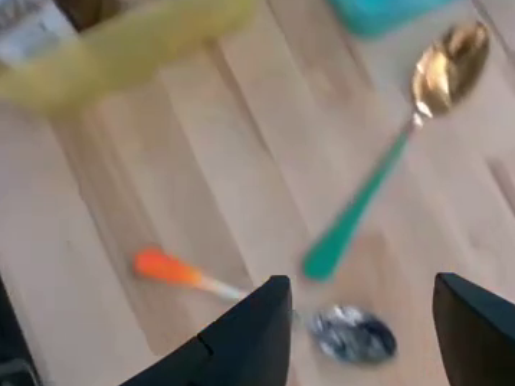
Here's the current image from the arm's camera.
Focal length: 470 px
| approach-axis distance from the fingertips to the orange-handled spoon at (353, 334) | 14.4 centimetres |
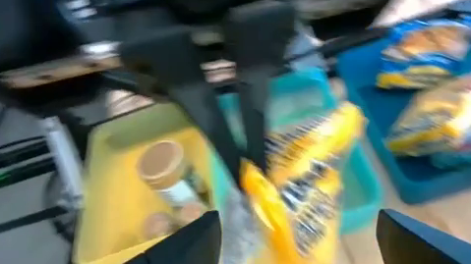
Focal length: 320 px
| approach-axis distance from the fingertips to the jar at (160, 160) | 27.9 centimetres |
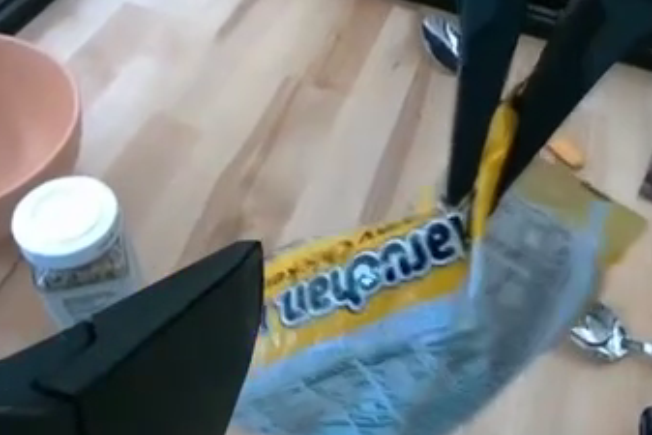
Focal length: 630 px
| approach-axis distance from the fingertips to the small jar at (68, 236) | 15.5 centimetres |
